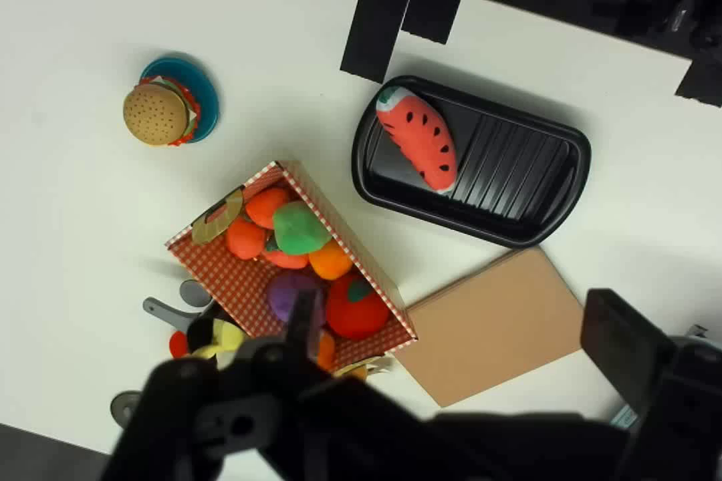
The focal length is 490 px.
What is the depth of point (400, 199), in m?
0.583
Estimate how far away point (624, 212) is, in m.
0.573
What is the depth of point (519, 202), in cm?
57.8
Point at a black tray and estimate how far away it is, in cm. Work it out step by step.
Location: (523, 155)
Edges: (447, 227), (489, 101)
Span in the image = sqrt((489 - 447)^2 + (227 - 101)^2) = 133 px
Real span ≈ 15.1 cm
Distance from the camera = focal length * real span / span in the image = 490 * 15.1 / 133 = 55.6 cm
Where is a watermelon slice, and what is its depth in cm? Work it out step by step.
Location: (413, 122)
Edges: (401, 151), (443, 120)
Span in the image = sqrt((443 - 401)^2 + (151 - 120)^2) = 52 px
Real span ≈ 5.5 cm
Distance from the camera = focal length * real span / span in the image = 490 * 5.5 / 52 = 51.8 cm
